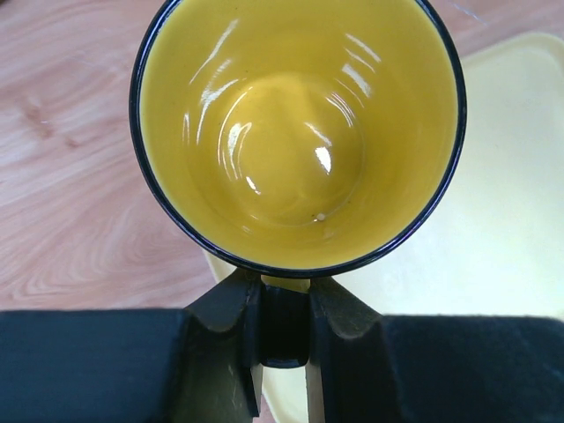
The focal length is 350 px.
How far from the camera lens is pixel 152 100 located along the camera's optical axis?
3.67 inches

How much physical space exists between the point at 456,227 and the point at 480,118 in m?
0.085

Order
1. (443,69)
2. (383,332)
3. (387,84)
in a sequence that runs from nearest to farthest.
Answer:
(383,332) < (443,69) < (387,84)

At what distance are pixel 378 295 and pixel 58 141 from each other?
26.6cm

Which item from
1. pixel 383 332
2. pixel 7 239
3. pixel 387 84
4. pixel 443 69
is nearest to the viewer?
pixel 383 332

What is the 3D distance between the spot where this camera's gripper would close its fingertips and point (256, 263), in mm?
60

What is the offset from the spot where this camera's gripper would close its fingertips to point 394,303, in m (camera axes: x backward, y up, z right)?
(-0.106, -0.048, 0.080)

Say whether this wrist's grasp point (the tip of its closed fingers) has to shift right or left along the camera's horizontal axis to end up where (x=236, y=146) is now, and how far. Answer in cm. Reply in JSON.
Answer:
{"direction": "left", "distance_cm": 1.9}

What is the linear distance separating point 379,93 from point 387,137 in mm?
15

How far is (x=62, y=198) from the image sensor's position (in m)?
0.256

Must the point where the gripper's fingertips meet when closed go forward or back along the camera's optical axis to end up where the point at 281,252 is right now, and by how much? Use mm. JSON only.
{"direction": "back", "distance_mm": 45}

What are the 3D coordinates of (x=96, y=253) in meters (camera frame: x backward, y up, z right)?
(-0.255, -0.029, -0.143)

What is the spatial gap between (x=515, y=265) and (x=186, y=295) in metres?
0.248

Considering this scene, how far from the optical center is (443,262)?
0.842 feet

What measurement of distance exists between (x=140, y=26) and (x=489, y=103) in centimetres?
27.2

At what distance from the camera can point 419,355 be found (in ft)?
0.114

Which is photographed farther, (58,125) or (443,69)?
(58,125)

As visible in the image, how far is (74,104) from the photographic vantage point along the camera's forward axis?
0.843 feet

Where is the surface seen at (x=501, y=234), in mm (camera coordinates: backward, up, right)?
(-257, -15, 162)

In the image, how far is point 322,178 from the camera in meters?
0.135

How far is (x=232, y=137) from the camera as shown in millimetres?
134

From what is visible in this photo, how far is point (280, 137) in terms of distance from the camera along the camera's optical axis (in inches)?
5.38

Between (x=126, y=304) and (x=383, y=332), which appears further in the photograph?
(x=126, y=304)

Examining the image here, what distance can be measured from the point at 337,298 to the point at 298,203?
0.167 ft

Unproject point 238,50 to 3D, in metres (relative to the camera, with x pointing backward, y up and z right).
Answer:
(-0.118, 0.057, -0.017)

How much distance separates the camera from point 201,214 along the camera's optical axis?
4.10 inches

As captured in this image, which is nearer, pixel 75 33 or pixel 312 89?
pixel 312 89
